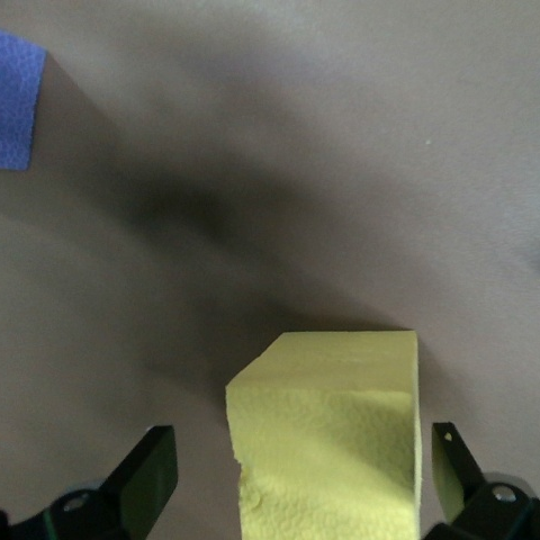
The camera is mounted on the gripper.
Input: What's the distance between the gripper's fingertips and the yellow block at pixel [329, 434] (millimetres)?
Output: 44 millimeters
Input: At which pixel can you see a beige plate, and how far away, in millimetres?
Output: beige plate not visible
